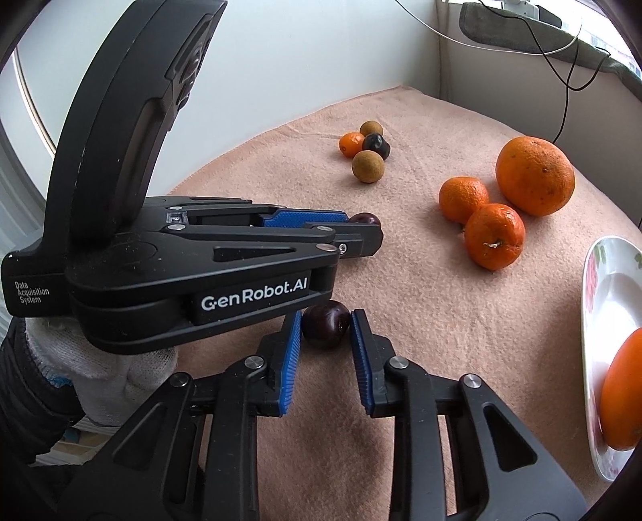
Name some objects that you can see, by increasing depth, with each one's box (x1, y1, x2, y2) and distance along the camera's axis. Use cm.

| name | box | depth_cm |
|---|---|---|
| orange fruit | [464, 204, 525, 271] | 11.4 |
| orange fruit | [439, 176, 490, 224] | 14.2 |
| brown longan fruit | [352, 150, 385, 183] | 18.1 |
| orange fruit | [339, 132, 364, 159] | 21.8 |
| brown longan fruit | [359, 120, 384, 136] | 22.6 |

